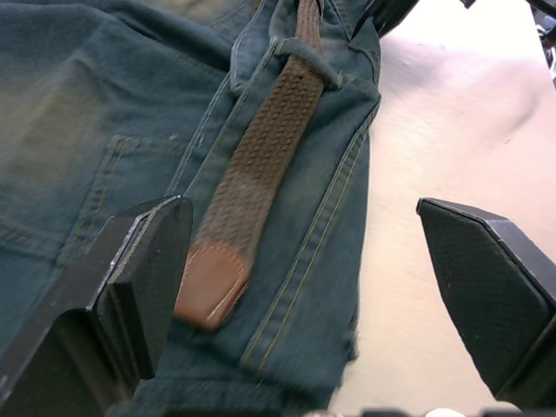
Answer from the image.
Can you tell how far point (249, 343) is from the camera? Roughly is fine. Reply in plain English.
Point (249, 343) sits about 15 cm away.
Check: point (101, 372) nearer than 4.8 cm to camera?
nope
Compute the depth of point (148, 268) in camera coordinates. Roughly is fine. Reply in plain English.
It's roughly 7 cm from the lens.
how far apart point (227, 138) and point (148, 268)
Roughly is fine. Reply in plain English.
It's about 14 cm.
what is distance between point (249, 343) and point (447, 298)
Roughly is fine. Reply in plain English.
Around 9 cm, point to point.
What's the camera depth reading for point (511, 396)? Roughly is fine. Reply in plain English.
Close to 7 cm.
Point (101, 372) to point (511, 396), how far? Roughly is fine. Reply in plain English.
Around 8 cm, point to point.
